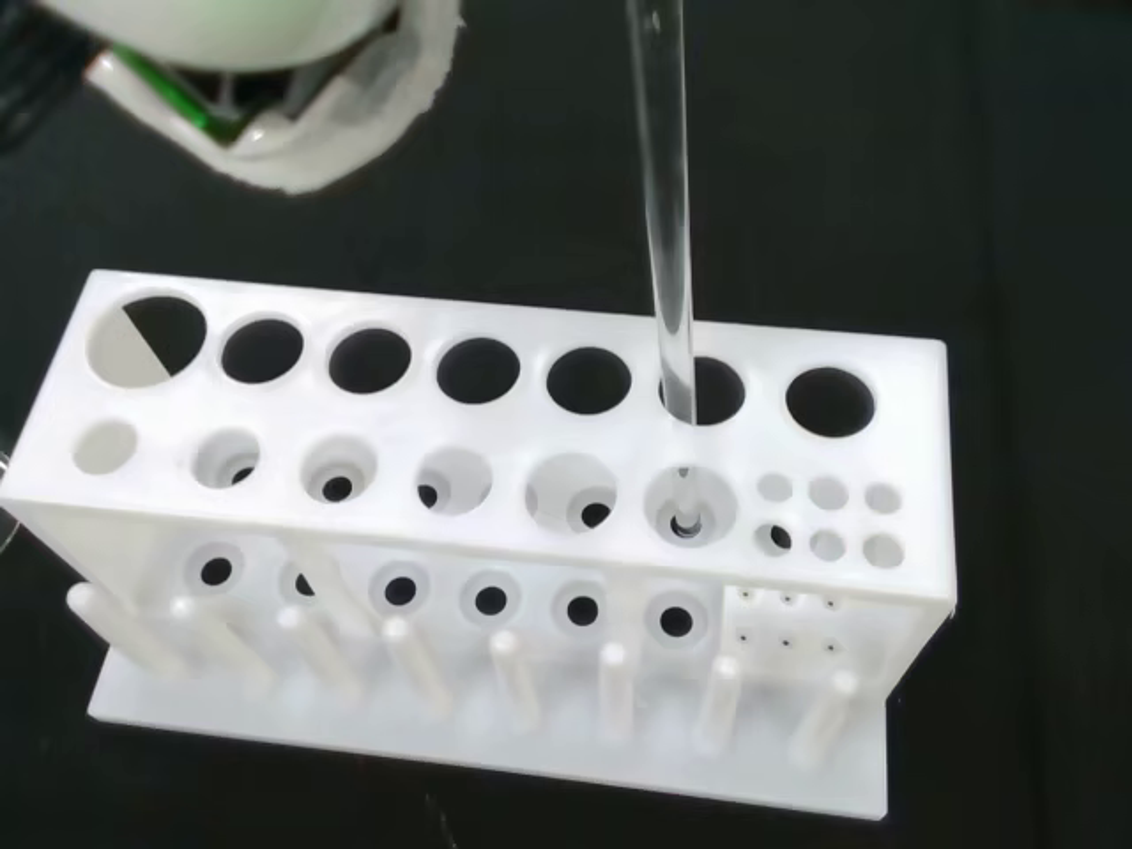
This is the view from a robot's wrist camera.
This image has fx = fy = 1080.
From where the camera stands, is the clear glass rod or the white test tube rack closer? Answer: The clear glass rod, it seems.
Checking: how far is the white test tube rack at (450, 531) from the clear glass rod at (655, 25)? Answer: Close to 13.3 centimeters.
